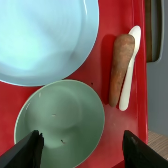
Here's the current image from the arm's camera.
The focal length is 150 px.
Prompt: How far would the fingers have to move in a straight line to touch the pale green bowl near (x=59, y=122)?
Response: Approximately 13.9 centimetres.

